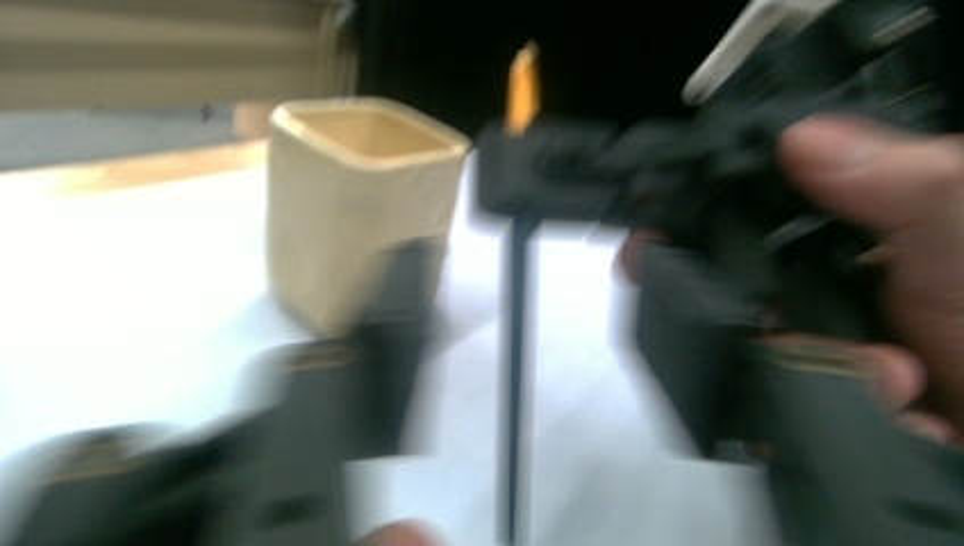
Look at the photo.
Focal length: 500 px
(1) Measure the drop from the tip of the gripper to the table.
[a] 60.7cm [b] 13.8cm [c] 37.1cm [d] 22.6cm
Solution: b
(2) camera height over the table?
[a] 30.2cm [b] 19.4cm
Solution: b
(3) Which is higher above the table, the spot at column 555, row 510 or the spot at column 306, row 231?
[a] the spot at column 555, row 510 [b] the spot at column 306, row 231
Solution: b
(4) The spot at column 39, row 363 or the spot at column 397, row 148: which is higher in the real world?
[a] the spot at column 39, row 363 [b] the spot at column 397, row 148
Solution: b
